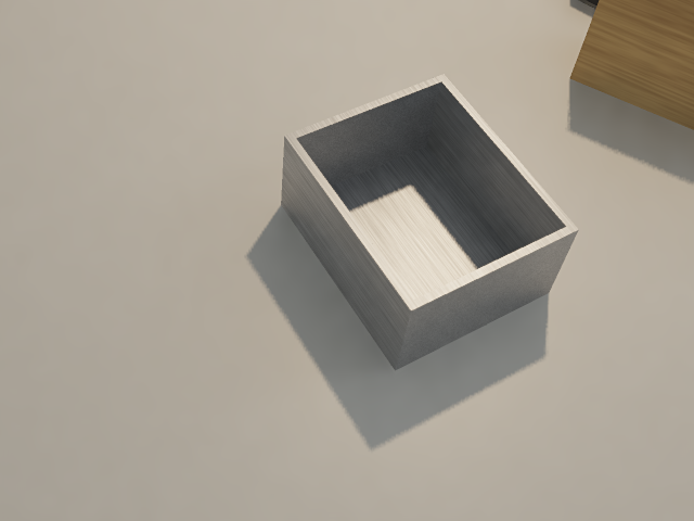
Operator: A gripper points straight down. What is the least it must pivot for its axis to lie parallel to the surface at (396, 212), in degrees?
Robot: 90
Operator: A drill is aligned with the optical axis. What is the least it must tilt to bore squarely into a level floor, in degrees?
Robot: 35
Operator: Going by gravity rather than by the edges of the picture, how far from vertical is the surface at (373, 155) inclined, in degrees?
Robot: 0
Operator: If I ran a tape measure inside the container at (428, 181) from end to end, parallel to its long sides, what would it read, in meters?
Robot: 0.081
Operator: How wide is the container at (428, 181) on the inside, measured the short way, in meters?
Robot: 0.067
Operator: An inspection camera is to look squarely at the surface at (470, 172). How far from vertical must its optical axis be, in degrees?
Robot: 90
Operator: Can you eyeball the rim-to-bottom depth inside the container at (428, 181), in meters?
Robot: 0.039
